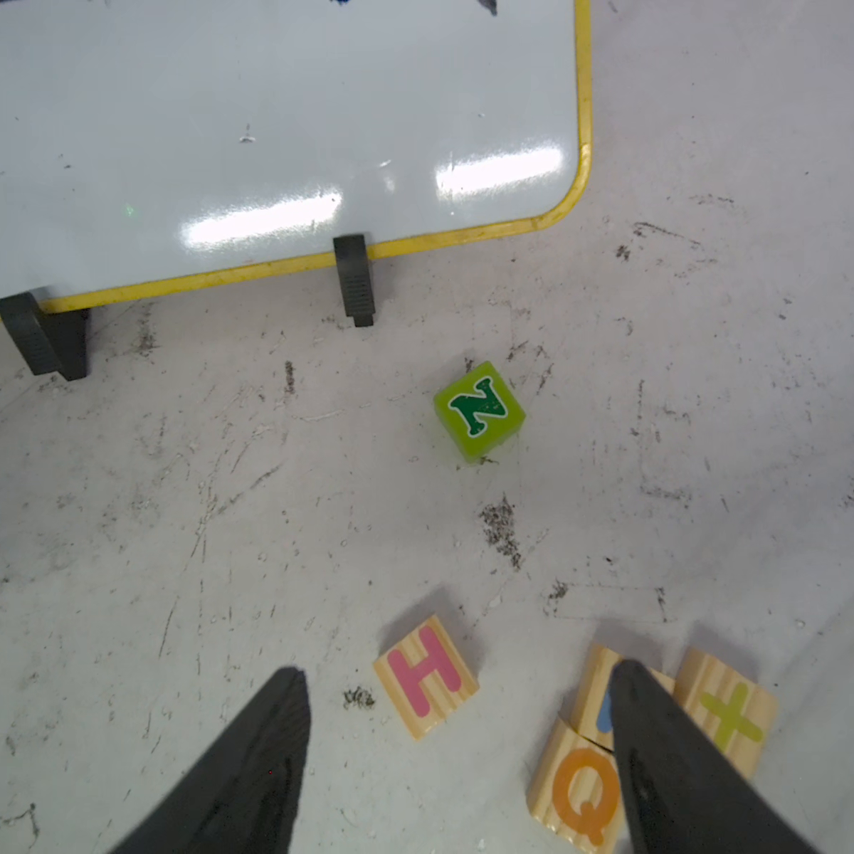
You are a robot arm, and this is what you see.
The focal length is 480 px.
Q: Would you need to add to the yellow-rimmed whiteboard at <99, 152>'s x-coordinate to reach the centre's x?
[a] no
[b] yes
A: b
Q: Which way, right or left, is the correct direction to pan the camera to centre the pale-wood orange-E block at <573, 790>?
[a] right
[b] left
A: a
